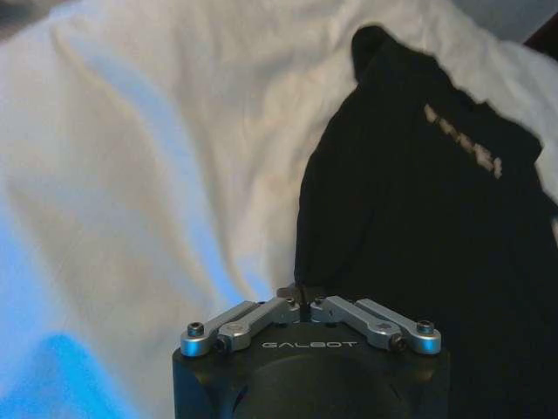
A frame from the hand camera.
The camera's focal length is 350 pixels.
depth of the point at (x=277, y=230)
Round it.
29 centimeters.

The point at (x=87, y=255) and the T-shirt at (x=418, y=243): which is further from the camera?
The T-shirt at (x=418, y=243).

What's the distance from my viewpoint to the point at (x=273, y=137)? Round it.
36 centimeters.

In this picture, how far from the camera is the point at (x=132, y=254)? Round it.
21 centimeters.

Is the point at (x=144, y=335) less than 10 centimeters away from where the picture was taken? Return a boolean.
False

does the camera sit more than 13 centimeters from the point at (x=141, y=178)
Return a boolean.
True

